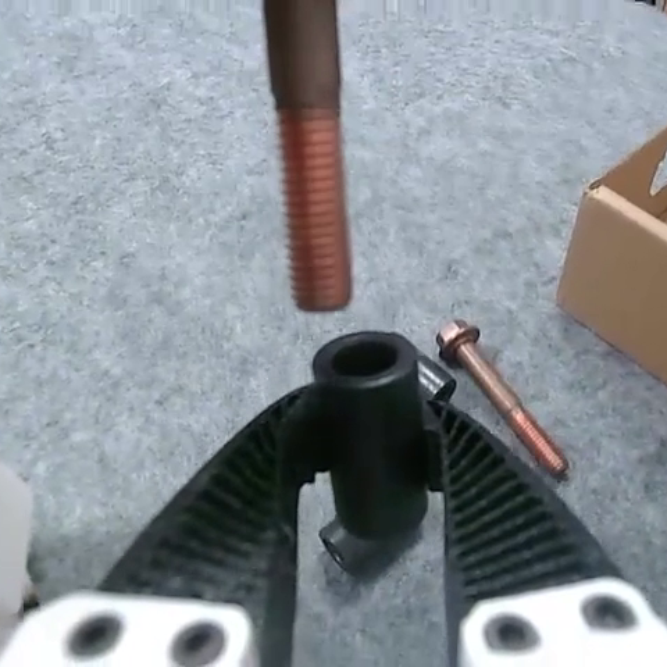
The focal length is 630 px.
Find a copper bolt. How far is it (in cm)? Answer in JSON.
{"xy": [456, 339], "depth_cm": 25.8}
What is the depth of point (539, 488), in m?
0.103
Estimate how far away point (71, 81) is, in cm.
40.5
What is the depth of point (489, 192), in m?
0.333
